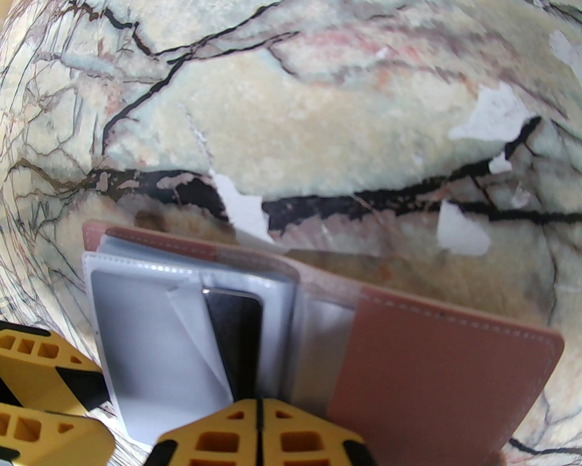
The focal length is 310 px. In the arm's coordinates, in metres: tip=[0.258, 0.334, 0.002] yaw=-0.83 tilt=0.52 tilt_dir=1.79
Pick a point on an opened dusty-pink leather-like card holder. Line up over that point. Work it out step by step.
Opened dusty-pink leather-like card holder: pixel (437, 364)
Going straight down, the gripper lands at: (273, 383)
Error right in the picture ≈ 0.046 m
Error up in the picture ≈ 0.027 m
Picture right, in the arm's axes = (cos(yaw), sin(yaw)) = (cos(-0.83), sin(-0.83)) = (0.675, -0.738)
Picture up, in the arm's axes = (-sin(yaw), cos(yaw)) = (0.738, 0.675)
Move = error right × picture right + error up × picture up = 0.046 × (0.675, -0.738) + 0.027 × (0.738, 0.675) = (0.051, -0.016) m
Goal = tip + move = (0.258, 0.334) + (0.051, -0.016) = (0.309, 0.318) m
Distance to move = √(0.051² + (-0.016)²) = 0.053 m
Already lined up (within 0.02 m)? 0.053 ≥ 0.02, so no
